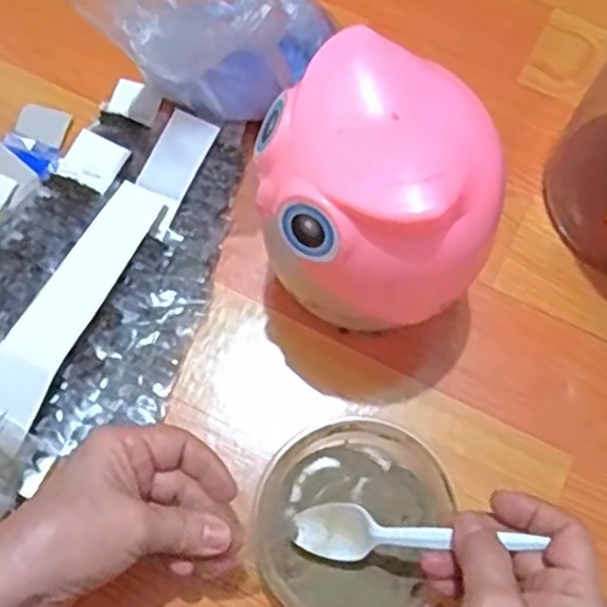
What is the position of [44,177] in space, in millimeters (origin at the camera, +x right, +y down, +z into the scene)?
(-173, -84, 500)

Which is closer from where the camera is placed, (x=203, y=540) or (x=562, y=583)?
(x=562, y=583)

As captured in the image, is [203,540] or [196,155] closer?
[203,540]

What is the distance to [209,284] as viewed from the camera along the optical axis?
494 millimetres

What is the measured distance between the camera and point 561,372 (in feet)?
1.59

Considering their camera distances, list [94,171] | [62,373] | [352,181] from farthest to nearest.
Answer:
[94,171], [62,373], [352,181]

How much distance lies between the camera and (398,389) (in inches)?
18.88

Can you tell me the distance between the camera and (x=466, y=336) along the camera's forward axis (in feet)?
1.62

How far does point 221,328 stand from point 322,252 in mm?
158

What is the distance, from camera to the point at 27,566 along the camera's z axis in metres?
0.33

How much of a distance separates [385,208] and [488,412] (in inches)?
7.96

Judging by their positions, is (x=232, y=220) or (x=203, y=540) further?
(x=232, y=220)

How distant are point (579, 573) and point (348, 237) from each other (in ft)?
0.60

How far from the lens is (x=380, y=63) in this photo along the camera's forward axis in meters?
0.34

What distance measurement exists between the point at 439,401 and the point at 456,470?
0.144 ft

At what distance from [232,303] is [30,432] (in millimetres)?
145

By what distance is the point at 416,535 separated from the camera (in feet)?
1.28

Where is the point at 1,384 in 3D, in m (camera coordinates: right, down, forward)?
(-0.177, 0.047, 0.445)

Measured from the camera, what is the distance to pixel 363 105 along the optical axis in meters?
0.34

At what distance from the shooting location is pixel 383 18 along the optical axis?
55.9cm

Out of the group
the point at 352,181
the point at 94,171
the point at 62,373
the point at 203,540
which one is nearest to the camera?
the point at 352,181

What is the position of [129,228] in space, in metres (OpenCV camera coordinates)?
(-0.111, -0.048, 0.481)

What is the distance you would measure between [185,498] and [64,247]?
0.18 metres
